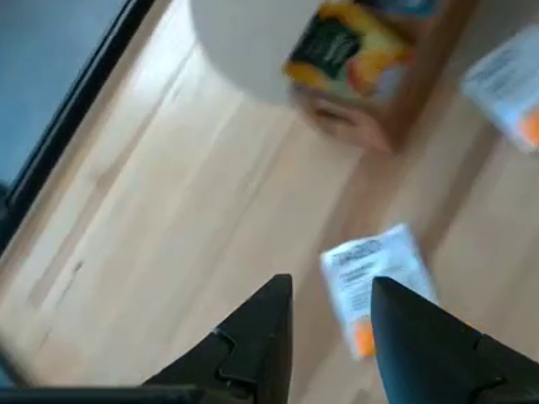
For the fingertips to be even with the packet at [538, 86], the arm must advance 22.7 centimetres.
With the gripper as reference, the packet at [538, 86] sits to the right.
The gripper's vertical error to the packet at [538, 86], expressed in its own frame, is 3.9 centimetres up.
